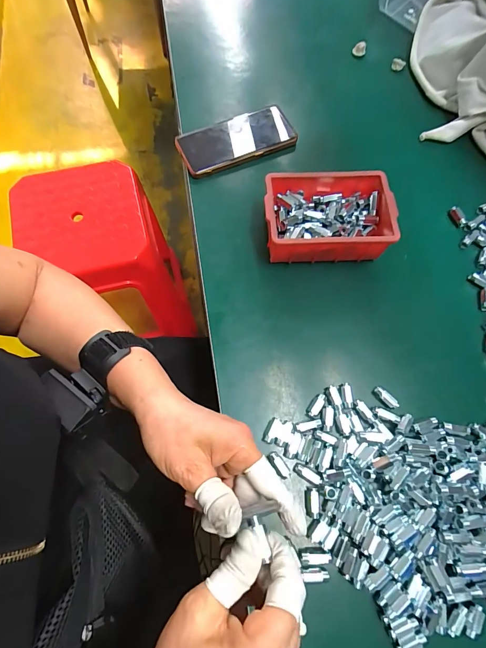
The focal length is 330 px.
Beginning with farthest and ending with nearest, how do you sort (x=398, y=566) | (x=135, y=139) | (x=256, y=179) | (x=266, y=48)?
(x=135, y=139) → (x=266, y=48) → (x=256, y=179) → (x=398, y=566)

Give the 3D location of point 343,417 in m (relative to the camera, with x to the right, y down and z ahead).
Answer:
(0.106, 0.100, 0.357)

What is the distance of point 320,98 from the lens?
0.60 meters

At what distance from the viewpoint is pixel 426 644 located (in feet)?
0.97

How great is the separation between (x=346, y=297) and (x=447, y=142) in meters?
0.31

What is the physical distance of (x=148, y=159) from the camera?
1500 mm

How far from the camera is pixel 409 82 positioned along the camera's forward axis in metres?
0.56

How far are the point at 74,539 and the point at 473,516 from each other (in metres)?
0.36

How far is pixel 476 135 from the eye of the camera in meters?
0.52

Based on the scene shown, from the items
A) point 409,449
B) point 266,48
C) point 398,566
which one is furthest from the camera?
point 266,48

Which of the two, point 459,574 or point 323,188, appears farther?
point 323,188

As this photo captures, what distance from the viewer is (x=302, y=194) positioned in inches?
16.88

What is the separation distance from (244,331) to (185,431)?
179 millimetres

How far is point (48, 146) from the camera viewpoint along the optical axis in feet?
5.21

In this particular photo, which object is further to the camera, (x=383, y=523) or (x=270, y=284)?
(x=270, y=284)

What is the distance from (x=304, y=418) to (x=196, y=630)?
212 mm

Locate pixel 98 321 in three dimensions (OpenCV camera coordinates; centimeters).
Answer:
(-12.8, -0.2, 28.5)

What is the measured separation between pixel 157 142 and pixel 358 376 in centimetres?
150.0

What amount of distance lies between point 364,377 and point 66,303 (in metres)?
0.32

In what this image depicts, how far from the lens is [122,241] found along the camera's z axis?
72.2 centimetres

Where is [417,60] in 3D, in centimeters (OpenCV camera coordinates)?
(27.4, -41.9, 56.1)

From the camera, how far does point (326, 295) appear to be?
0.41 m

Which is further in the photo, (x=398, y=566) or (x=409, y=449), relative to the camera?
(x=409, y=449)
